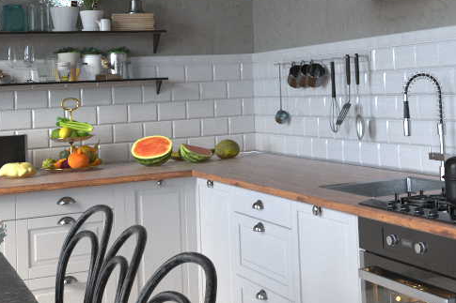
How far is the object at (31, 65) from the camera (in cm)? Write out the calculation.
Edge pixels: (28, 44), (32, 81)
Real size ≈ 21.8 cm
Apparent size = √((32 − 28)² + (81 − 44)²) = 37 px
Focal length ≈ 830 px
Distance = focal length × real size ÷ apparent size = 830 × 21.8 ÷ 37 = 489.0 cm
